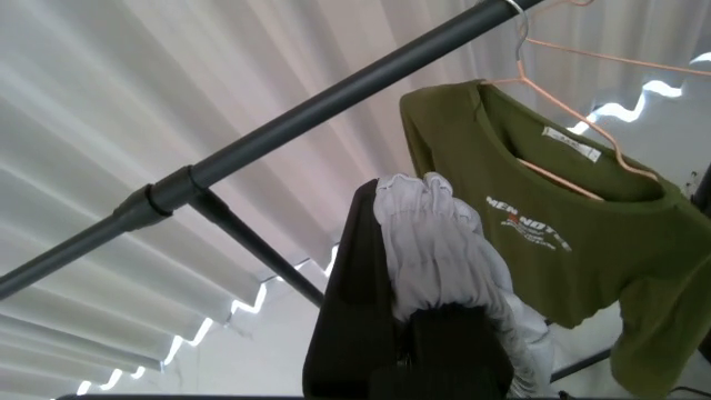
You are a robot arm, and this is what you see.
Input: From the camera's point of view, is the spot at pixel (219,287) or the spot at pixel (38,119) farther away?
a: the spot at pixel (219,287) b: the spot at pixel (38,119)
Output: a
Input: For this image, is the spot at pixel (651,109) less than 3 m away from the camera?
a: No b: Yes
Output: b
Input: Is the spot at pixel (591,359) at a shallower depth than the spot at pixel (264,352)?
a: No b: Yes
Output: b
